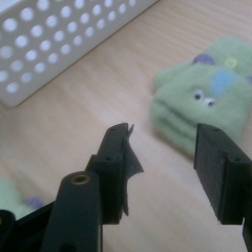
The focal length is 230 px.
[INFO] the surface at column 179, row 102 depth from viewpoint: 0.17 m
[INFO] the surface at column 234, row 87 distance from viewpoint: 0.17 m
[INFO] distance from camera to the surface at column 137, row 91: 0.21 m
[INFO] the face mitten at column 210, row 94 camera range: 0.17 m
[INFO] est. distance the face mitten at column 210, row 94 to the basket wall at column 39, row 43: 0.15 m
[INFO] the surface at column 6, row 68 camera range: 0.19 m
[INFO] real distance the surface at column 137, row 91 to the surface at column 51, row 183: 0.11 m
